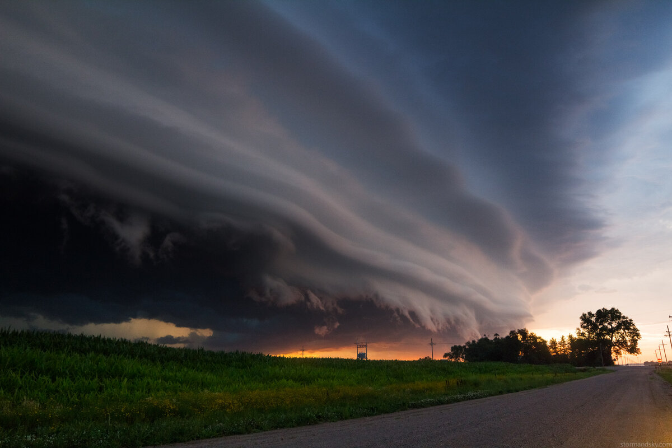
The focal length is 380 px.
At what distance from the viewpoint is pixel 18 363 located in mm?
22484

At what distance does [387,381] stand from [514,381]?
596 inches

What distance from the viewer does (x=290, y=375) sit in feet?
108

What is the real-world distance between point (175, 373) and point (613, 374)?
77.4 meters

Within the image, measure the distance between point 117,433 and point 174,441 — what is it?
1.84 m

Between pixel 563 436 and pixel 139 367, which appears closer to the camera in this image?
pixel 563 436

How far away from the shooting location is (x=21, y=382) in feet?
66.0

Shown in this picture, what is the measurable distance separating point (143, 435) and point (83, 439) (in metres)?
1.70

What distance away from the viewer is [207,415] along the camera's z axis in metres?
17.3

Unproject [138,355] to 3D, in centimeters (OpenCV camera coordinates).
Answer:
(-1631, 1087, 3167)

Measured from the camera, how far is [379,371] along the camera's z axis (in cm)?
4225

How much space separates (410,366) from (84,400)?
38.8 meters

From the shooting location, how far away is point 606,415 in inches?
669

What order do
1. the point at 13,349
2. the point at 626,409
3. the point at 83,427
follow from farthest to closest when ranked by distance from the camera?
the point at 13,349 > the point at 626,409 > the point at 83,427

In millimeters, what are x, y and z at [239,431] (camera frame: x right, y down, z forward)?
(-3726, 8003, 14828)

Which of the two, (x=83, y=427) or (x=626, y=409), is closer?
(x=83, y=427)

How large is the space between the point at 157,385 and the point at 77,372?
4.90m

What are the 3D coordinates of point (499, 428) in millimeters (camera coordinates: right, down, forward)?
(5892, 7343, 13828)

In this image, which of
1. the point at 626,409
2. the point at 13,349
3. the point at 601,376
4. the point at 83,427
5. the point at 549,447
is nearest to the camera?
the point at 549,447

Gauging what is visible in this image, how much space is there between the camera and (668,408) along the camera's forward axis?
1986cm

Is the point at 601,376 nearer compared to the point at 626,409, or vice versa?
the point at 626,409

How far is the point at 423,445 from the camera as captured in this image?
1103 cm

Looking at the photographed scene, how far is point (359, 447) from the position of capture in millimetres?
10906
